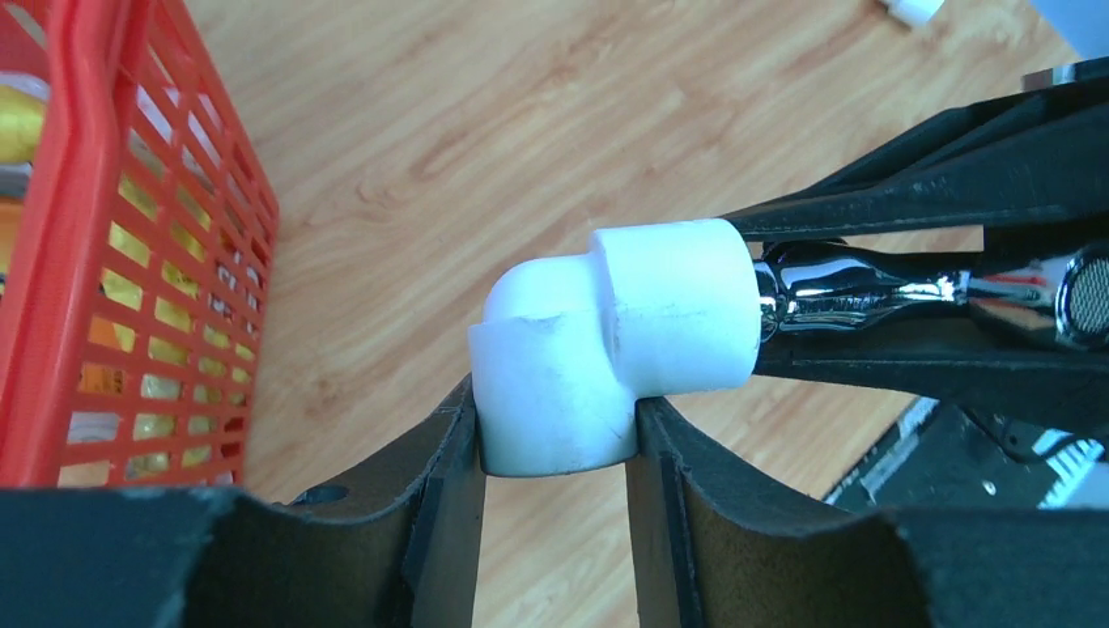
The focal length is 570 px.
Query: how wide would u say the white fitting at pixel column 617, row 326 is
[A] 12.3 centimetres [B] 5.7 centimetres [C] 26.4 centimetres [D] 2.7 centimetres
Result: [B] 5.7 centimetres
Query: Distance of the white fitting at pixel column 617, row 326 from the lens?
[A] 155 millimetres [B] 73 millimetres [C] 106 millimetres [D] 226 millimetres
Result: [C] 106 millimetres
